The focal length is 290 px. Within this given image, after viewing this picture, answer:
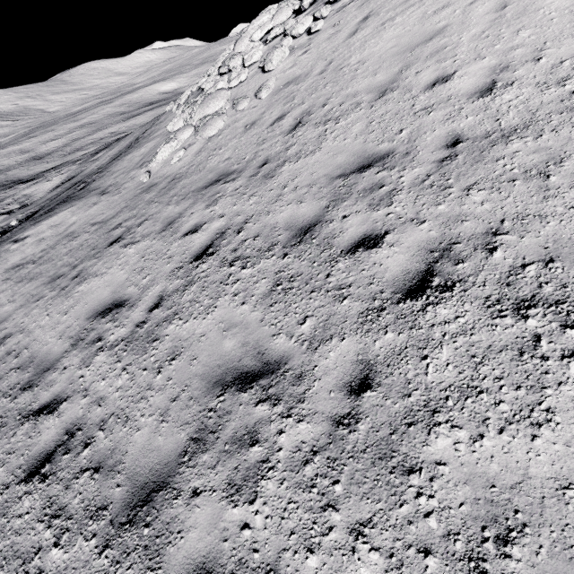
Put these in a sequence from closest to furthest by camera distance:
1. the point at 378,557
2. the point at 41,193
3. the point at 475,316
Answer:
the point at 378,557 < the point at 475,316 < the point at 41,193

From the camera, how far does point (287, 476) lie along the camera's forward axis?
2791mm

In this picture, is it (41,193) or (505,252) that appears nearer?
(505,252)

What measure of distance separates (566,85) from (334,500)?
21.3ft

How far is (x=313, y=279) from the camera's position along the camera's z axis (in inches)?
164

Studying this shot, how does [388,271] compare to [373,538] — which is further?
[388,271]

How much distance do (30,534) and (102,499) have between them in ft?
3.55

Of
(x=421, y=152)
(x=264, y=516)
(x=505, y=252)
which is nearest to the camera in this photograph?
(x=264, y=516)

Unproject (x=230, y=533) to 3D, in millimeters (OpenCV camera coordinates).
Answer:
(-529, 2322, 2707)

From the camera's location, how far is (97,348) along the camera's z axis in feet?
17.8

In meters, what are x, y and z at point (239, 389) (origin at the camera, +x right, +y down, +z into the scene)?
(-0.59, 1.29, 3.60)

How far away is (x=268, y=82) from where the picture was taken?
9648 mm

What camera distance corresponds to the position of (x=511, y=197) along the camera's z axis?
11.8 ft

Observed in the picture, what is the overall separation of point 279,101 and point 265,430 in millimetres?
9177

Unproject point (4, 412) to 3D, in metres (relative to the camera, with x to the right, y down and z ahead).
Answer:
(-5.31, 2.35, 5.39)

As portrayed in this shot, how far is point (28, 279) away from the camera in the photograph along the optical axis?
31.1 feet

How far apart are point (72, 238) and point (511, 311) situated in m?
12.5

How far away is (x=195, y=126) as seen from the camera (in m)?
10.9

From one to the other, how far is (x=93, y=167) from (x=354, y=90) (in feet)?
76.3

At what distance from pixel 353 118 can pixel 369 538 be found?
7.06 metres

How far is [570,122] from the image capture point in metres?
3.93

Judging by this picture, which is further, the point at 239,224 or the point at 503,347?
the point at 239,224

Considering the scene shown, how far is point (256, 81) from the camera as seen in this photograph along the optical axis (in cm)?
1073
